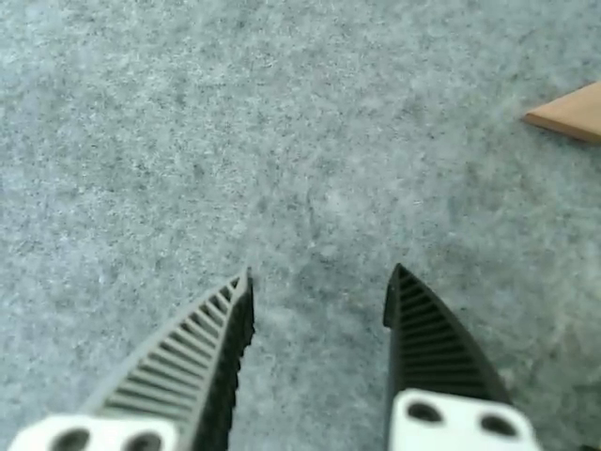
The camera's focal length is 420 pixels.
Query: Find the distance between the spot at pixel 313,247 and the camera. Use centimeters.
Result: Approximately 16.0 centimeters
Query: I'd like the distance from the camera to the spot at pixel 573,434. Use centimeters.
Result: Approximately 14.2 centimeters
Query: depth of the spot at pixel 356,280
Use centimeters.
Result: Approximately 15.6 centimeters
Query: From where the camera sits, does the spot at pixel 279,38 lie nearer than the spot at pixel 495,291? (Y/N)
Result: N
